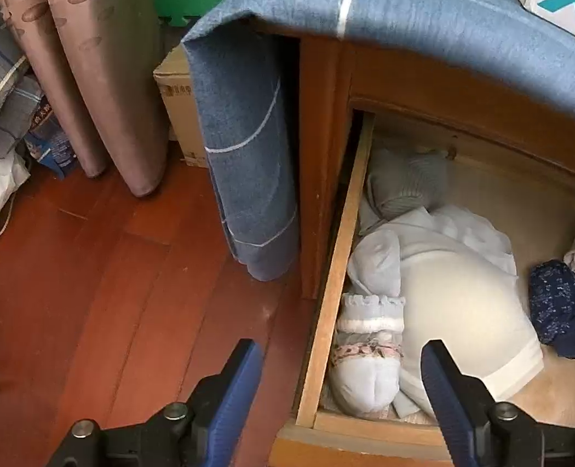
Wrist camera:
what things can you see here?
an open wooden drawer with folded and rolled fabric items, a blue cloth over the furniture, a brownish curtain, a cardboard box and two dark gripper fingers.
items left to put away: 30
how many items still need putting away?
30 items
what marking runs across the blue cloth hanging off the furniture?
thin white lines
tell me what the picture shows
a gripper reaches toward an open drawer of clothing-like items, in a piece of wooden furniture draped with blue cloth on a reddish wood floor.
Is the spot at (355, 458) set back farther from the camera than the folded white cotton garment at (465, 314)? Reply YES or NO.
NO
